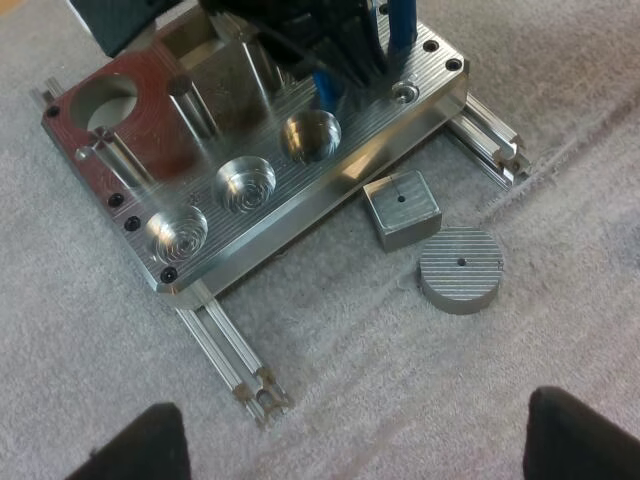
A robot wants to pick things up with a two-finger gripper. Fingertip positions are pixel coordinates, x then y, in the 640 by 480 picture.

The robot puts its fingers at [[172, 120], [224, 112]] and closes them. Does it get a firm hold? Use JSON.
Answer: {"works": true}

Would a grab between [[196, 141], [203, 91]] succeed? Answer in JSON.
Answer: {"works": true}

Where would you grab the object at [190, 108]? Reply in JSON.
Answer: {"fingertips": [[170, 131], [223, 102]]}

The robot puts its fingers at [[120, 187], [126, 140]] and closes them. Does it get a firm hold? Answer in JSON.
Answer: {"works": true}

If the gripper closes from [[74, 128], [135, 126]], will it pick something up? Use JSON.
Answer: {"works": false, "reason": "misses"}

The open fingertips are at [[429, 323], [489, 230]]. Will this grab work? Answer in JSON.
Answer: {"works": true}

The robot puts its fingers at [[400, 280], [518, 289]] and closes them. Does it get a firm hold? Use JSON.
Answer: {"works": true}

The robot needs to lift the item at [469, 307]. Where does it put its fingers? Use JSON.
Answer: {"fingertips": [[403, 270], [517, 282]]}

